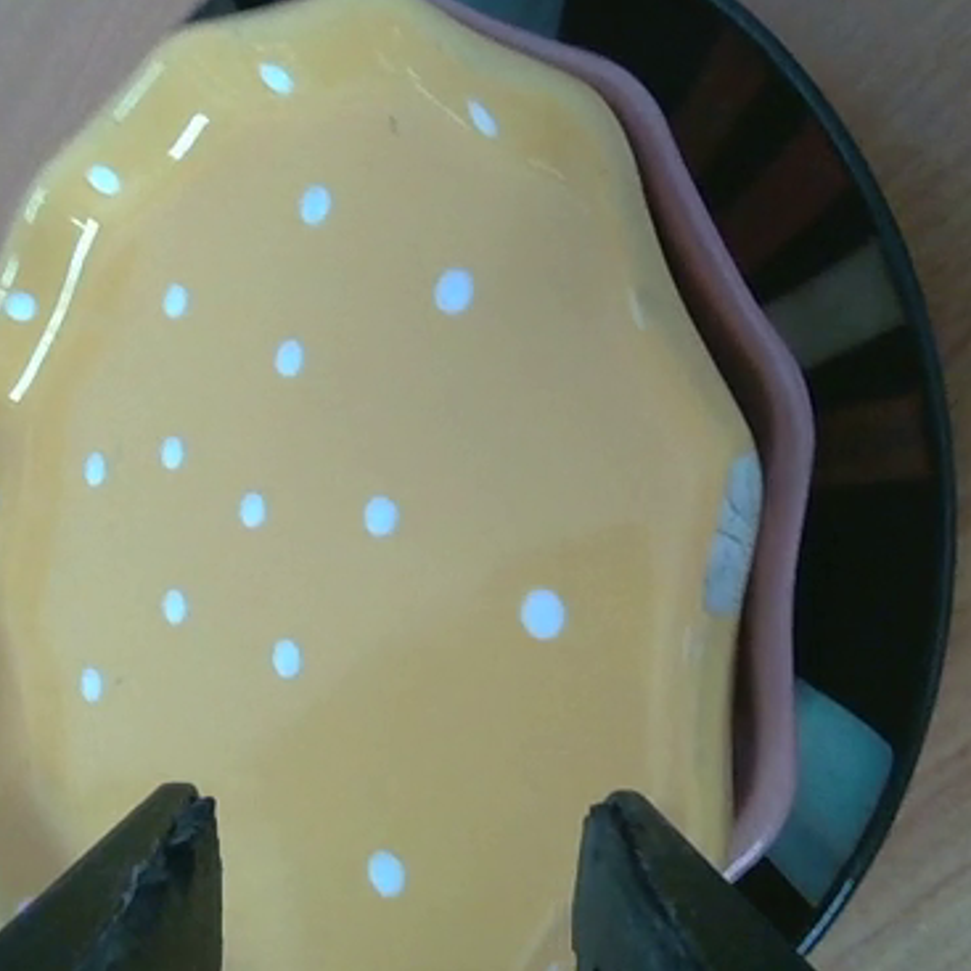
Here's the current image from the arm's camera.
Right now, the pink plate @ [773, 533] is 60mm from the gripper tips.
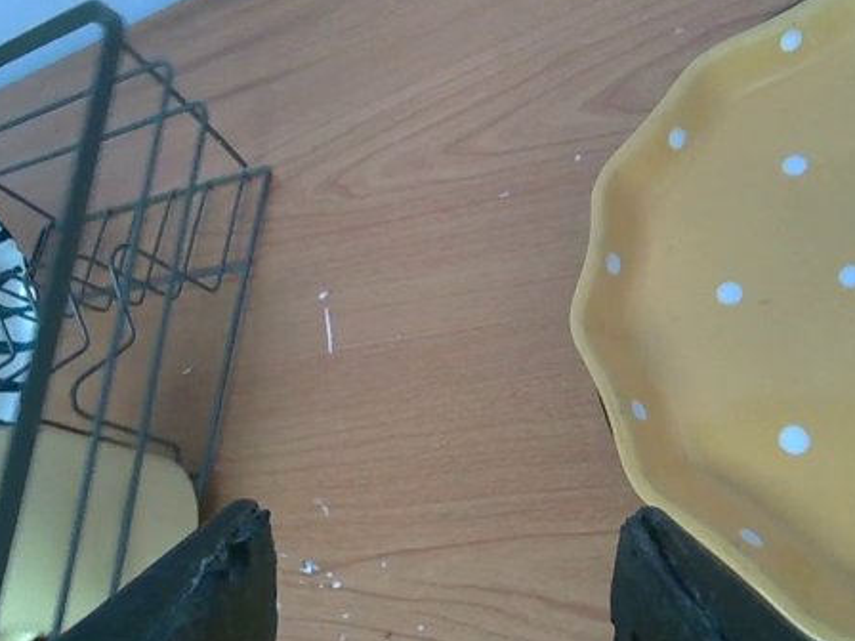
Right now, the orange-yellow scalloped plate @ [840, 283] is 158mm from the gripper tips.
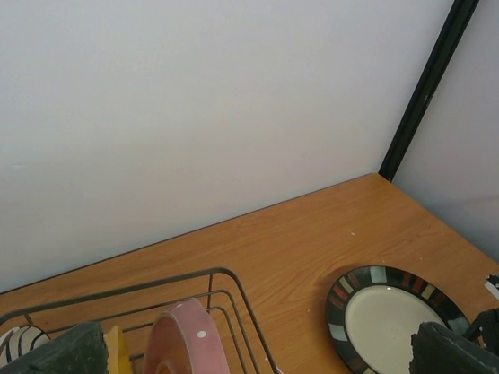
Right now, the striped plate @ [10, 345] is 281mm from the gripper tips.
